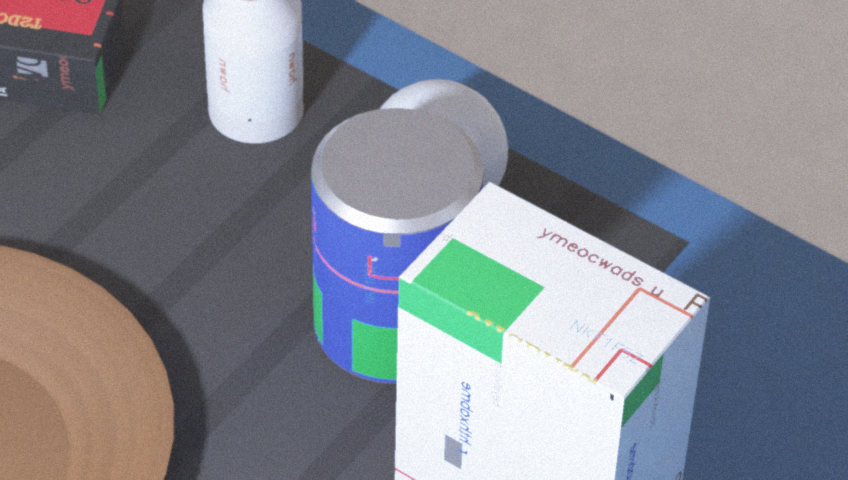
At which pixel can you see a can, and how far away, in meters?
(380, 224), 1.149 meters

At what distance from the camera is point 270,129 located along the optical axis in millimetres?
1323

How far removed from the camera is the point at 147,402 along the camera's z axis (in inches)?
47.04

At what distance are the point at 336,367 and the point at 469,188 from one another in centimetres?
12.4

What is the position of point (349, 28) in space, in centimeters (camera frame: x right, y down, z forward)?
(-3.8, -10.8, 138.4)

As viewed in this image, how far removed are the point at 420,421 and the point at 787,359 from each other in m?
0.213

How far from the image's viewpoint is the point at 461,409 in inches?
42.97

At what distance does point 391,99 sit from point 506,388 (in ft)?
0.811

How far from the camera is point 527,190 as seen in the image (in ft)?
4.301

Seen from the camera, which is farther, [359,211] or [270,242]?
[270,242]

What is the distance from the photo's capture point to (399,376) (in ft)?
3.620

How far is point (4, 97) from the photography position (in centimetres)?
134.2

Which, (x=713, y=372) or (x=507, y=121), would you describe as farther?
(x=507, y=121)

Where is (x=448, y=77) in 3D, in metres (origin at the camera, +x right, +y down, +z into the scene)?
(0.012, -0.081, 1.362)

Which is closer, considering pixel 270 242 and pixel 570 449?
pixel 570 449

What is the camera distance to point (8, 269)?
4.081 ft

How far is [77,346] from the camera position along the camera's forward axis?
1.225 metres

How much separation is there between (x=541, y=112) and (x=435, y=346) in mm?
297
